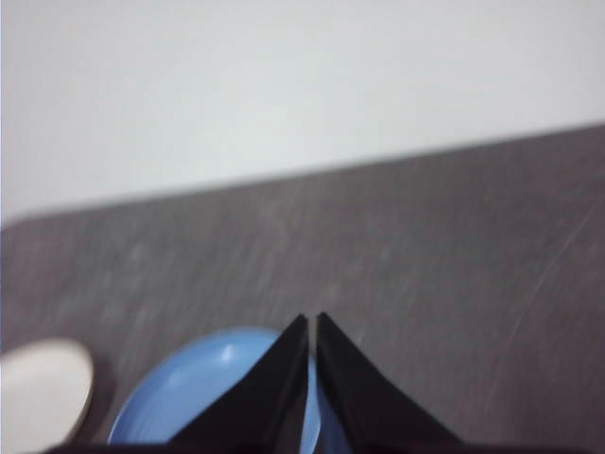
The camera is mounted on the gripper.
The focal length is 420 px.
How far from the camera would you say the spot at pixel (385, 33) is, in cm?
64.6 cm.
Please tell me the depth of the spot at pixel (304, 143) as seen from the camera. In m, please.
0.766 m.
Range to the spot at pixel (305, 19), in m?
0.646 m.
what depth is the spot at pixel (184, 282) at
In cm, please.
60.0 cm.
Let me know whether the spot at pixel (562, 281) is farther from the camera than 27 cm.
Yep.
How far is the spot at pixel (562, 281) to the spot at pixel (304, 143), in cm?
46.8 cm.
